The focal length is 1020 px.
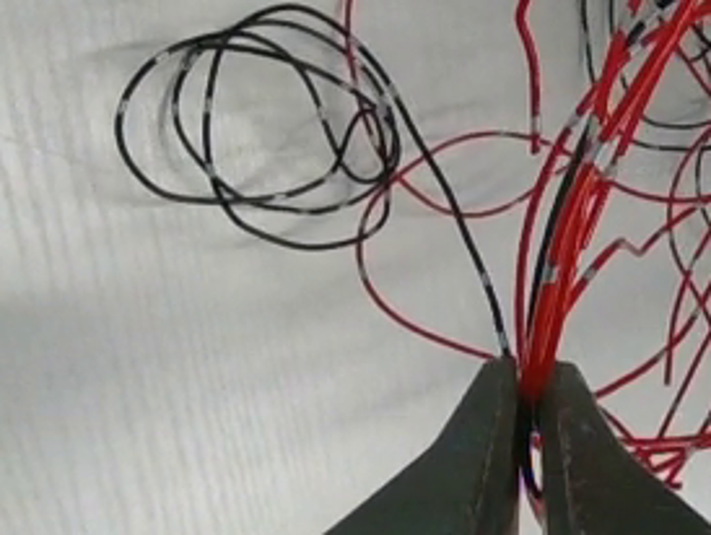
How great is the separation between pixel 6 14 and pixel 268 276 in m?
0.082

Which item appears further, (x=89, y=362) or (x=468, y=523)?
(x=89, y=362)

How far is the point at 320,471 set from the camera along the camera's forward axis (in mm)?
269

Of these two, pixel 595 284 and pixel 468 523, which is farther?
pixel 595 284

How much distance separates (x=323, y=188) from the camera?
262mm

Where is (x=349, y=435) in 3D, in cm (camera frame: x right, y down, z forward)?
(-0.3, 4.5, 27.2)

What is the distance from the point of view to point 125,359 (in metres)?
0.242

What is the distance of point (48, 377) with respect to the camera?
234 millimetres

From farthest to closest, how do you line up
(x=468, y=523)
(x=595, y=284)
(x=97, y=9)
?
(x=595, y=284), (x=97, y=9), (x=468, y=523)

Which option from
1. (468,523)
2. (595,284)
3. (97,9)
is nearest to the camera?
(468,523)

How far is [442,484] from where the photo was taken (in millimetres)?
95

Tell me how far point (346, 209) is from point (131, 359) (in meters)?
0.064

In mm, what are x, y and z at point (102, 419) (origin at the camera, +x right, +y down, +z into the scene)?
(-57, 35, 241)

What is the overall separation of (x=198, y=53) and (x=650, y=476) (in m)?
0.178

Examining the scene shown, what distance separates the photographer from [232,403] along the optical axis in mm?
255

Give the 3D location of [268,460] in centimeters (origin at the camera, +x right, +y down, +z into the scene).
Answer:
(-2.3, 4.9, 26.1)

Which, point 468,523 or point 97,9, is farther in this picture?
point 97,9

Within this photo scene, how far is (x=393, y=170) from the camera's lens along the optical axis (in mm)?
272

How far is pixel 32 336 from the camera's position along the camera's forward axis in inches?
9.14

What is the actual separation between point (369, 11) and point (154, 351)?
10.1 cm

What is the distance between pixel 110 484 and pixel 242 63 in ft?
0.336

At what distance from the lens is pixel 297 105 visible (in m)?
0.257
